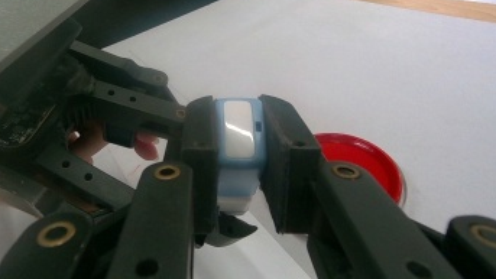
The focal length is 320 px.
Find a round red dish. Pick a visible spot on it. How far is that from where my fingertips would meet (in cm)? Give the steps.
Where the fingertips would meet: at (233, 123), depth ≈ 11.2 cm
Round red dish: at (346, 148), depth ≈ 21.4 cm
Ahead = object depth - fingertip depth = 21.4 - 11.2 = 10.2 cm
Right of the fingertips ≈ 8.5 cm
Down from the fingertips ≈ 2.3 cm
Distance = sqrt(ahead^2 + right^2 + down^2) = sqrt(10.2^2 + 8.5^2 + 2.3^2) = 13.5 cm
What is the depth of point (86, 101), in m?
0.14
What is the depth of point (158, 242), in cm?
5.2
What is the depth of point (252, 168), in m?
0.09
